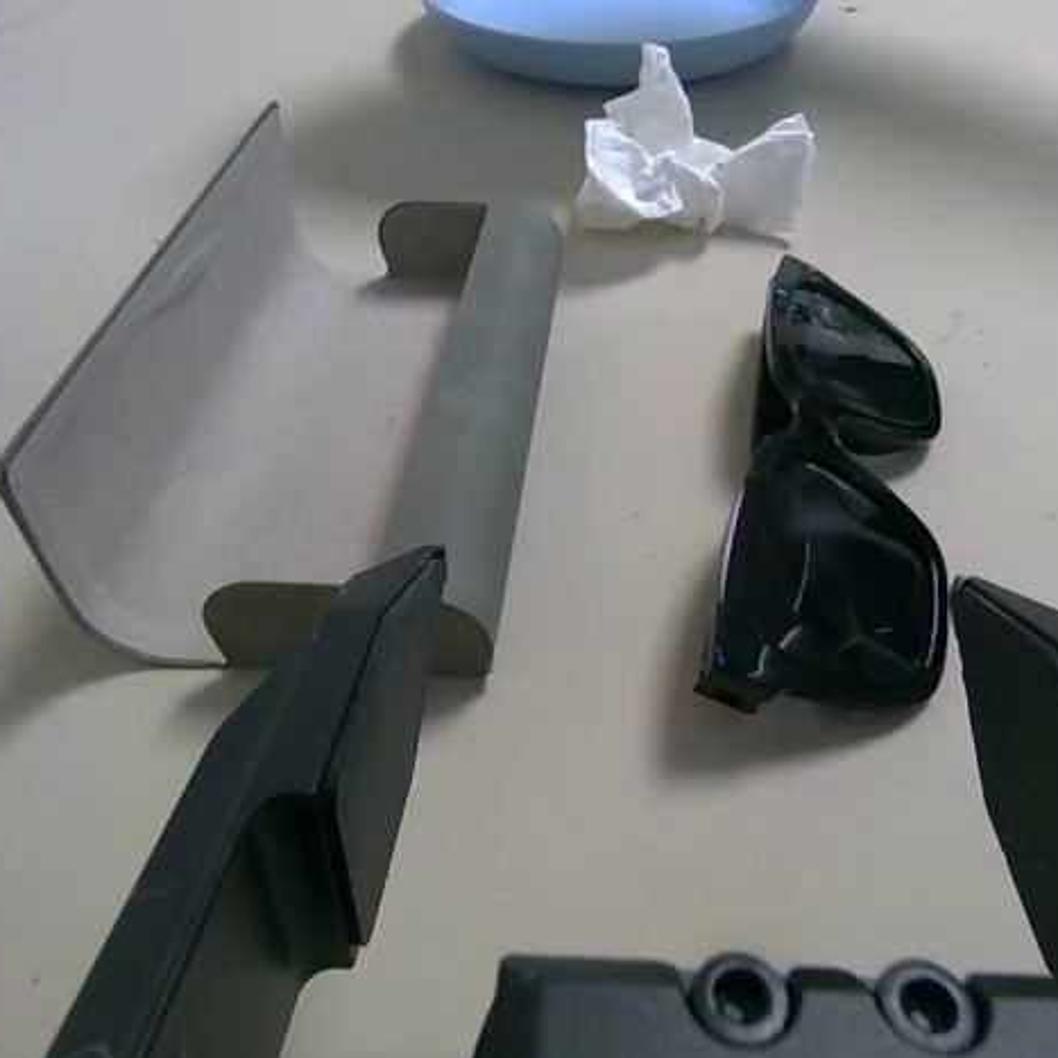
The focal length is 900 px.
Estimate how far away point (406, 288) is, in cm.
28.6
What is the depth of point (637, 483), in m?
0.23
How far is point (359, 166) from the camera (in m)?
0.35
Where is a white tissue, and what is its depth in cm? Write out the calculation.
Pixel: (649, 159)
Edge pixels: (588, 131), (812, 161)
Size in the image = sqrt((812 - 588)**2 + (161 - 131)**2) = 226 px
True size ~ 7.6 cm
Distance = focal length * true size / size in the image = 900 * 7.6 / 226 = 30.3 cm
